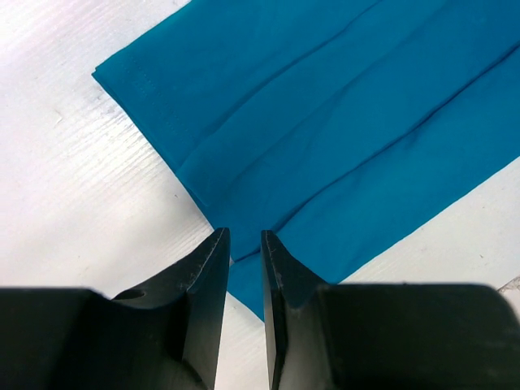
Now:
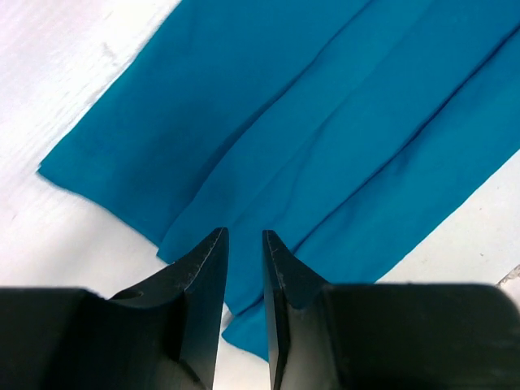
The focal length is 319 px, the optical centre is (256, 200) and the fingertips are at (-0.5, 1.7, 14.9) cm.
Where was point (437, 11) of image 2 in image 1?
[456, 11]
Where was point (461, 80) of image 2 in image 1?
[474, 75]
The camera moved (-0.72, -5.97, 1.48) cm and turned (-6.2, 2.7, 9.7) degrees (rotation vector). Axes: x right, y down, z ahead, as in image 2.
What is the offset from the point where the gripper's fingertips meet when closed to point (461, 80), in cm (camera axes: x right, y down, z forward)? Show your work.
In image 1: (474, 75)
Lens distortion: small
Without the rotation = (474, 75) rotated by (6.2, -2.7, -9.7) degrees = (437, 2)
Shift in y = 2 - 80 = -78 px
Pixels from centre = 2 - 200 = -198 px
Depth = (focal length * move down - pixels from centre * move ahead) / shift = (319 * (-5.97) - (-198) * 1.48) / (-78) = (-1904.43 - (-293.04)) / (-78) = -1611.39 / (-78) = 20.7 cm
Right of the camera ~ 13.5 cm
Down from the camera ~ -7.8 cm
Offset = (right, down, depth) - fingertips = (13.5, -7.8, 20.7) - (-0.5, 1.7, 14.9) = (14.0, -9.5, 5.8) cm
Between the fingers? no
